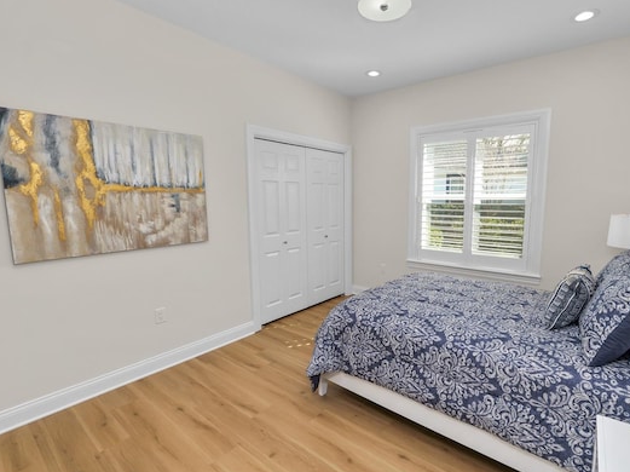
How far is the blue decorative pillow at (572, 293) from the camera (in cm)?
181.7
